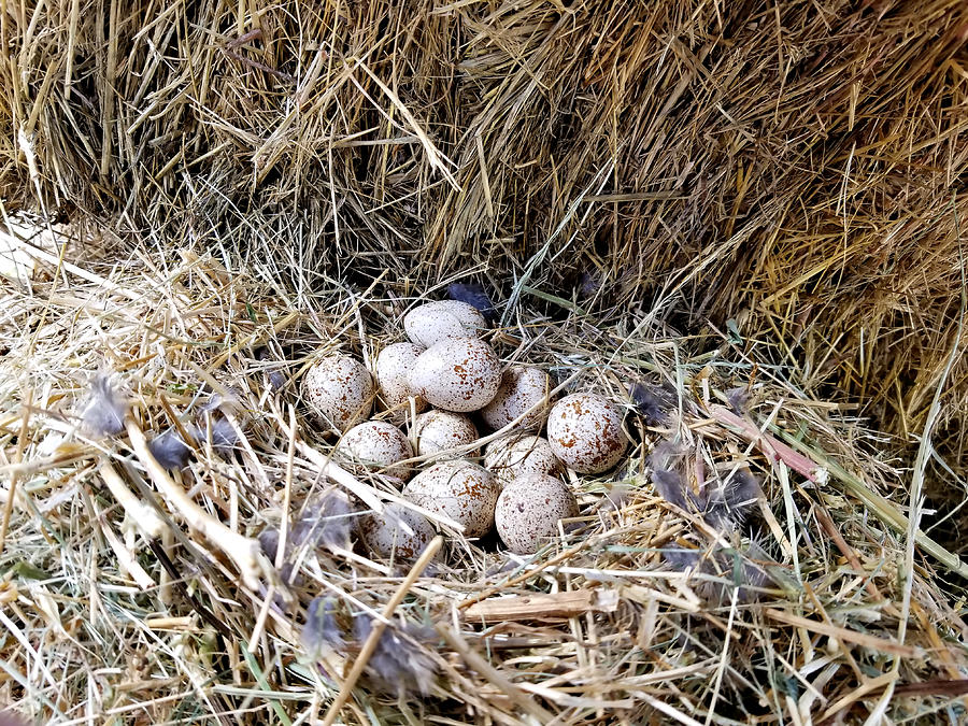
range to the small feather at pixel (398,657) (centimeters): 40.1
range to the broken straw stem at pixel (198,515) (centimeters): 43.1
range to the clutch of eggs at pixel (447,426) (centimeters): 58.7
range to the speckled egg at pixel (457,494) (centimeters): 53.5
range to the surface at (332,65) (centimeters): 59.5
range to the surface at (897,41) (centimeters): 51.1
